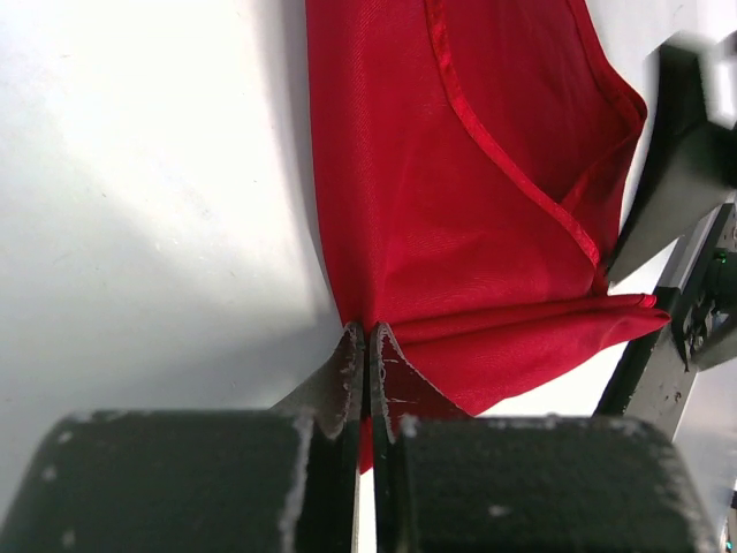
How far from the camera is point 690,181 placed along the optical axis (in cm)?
23.1

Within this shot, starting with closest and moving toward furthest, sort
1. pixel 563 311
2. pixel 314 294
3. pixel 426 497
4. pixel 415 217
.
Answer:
pixel 426 497 → pixel 314 294 → pixel 415 217 → pixel 563 311

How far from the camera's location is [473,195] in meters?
0.189

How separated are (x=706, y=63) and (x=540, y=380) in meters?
0.158

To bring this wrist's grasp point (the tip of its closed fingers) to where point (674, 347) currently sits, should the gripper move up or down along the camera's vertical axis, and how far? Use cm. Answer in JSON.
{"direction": "down", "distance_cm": 4.4}

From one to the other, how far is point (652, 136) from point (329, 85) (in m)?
0.180

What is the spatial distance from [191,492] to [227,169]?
10.5 cm

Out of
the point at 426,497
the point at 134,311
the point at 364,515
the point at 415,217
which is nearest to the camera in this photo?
the point at 426,497

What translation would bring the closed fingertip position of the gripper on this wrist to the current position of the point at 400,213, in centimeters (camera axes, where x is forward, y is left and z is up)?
(1.2, -1.2, 4.1)

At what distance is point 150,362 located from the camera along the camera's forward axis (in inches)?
4.44

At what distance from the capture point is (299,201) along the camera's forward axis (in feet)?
0.453

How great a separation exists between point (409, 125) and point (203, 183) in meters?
0.079

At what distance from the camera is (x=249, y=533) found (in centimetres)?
2.9

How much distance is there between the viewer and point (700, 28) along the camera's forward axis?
0.391 m

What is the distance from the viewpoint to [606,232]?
0.254 meters

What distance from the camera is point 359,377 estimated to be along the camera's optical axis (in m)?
0.101

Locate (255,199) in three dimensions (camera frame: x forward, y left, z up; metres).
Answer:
(0.128, 0.033, 0.023)

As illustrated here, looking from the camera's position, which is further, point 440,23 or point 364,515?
point 440,23

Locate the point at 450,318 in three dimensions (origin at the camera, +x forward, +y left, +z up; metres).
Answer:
(0.181, -0.031, -0.015)

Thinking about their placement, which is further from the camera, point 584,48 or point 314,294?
point 584,48

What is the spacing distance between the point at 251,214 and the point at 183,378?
48 millimetres

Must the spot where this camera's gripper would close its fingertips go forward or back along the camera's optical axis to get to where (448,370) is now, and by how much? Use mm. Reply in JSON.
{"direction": "forward", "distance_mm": 27}

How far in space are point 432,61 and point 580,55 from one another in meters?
0.121

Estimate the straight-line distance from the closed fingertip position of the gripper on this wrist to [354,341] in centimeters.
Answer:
2.5

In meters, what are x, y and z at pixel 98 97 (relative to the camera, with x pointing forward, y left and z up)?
(0.100, 0.061, 0.041)

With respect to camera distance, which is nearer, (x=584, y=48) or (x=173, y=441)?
(x=173, y=441)

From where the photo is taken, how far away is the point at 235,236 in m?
0.125
